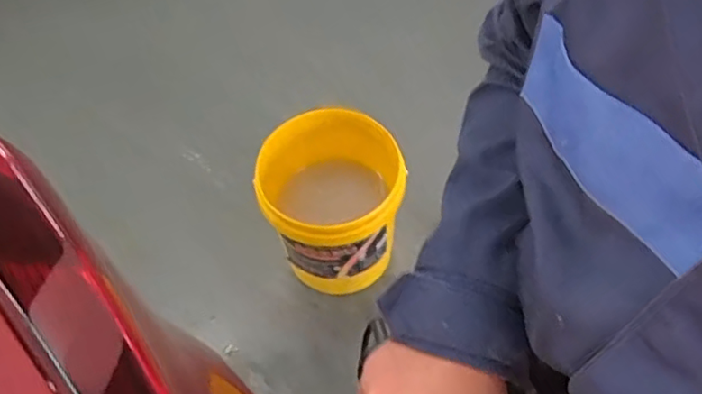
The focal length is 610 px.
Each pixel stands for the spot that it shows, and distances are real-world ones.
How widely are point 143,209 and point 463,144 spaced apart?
1343 mm

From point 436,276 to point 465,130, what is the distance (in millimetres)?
115

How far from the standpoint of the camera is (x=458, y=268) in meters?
0.377

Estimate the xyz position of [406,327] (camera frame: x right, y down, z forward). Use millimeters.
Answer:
(35, 82, 384)

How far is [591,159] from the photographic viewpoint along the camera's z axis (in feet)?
0.912

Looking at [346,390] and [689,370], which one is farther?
[346,390]

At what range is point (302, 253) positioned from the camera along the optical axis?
1.286 metres

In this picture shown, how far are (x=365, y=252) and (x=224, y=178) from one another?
62.0cm

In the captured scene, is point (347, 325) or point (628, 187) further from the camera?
point (347, 325)

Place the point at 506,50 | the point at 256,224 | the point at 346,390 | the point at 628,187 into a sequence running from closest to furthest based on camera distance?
the point at 628,187 → the point at 506,50 → the point at 346,390 → the point at 256,224

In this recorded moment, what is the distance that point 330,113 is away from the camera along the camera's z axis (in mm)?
1291

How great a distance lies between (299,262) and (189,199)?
506mm

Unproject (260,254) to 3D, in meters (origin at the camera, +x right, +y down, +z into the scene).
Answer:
(-0.240, 0.154, 1.643)

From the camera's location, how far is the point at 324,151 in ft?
4.402

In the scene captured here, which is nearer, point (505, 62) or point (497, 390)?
point (497, 390)

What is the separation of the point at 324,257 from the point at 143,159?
625 millimetres

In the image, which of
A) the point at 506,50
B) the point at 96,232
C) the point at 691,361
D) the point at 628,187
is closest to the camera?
the point at 691,361

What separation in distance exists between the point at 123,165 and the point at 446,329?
1350 mm

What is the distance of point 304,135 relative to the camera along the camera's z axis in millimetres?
1298

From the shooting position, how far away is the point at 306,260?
1298mm

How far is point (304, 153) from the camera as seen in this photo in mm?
1313

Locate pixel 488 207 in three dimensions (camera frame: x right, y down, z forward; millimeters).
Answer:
(88, 7, 385)

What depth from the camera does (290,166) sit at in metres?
1.313
